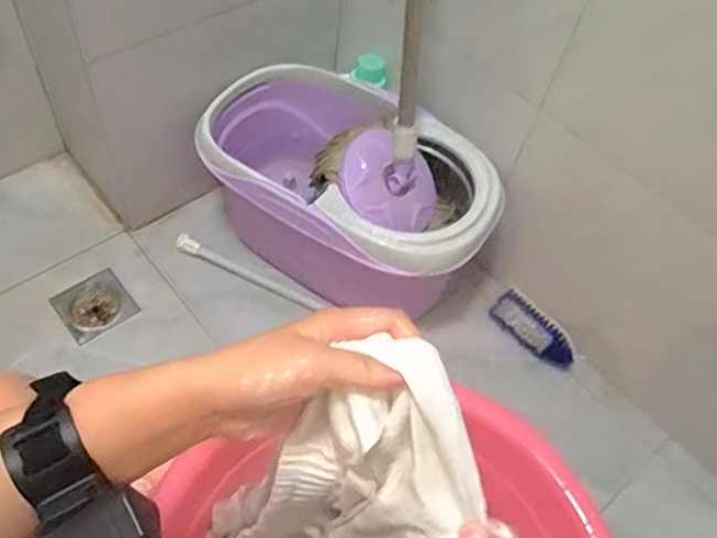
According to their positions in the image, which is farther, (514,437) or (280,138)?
(280,138)

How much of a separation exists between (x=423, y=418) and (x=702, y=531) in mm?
675

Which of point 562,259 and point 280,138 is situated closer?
point 562,259

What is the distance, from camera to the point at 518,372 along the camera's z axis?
94.5cm

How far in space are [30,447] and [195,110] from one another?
75.3 centimetres

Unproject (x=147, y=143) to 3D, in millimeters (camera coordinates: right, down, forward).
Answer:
(-332, -198, 973)

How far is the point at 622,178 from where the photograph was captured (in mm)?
791

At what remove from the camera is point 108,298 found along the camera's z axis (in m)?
0.91

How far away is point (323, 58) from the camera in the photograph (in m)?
1.04

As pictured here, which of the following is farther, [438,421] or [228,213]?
[228,213]

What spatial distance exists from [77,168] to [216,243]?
0.27 meters

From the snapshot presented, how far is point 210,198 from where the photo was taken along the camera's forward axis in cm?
104.3

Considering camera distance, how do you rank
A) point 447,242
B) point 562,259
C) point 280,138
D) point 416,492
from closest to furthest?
point 416,492 < point 447,242 < point 562,259 < point 280,138

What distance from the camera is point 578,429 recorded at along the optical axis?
35.56 inches

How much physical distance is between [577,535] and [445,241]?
354 mm

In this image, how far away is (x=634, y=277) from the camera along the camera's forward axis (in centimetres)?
84.2

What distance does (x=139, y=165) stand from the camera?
99.2 centimetres

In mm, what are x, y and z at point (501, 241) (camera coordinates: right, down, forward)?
(208, -41, 927)

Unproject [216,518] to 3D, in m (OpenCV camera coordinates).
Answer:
(-0.153, 0.270, 0.671)

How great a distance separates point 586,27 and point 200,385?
608 mm

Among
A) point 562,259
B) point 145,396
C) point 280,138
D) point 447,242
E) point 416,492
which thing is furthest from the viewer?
point 280,138

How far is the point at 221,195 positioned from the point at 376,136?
32.5cm

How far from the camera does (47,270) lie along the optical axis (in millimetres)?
936
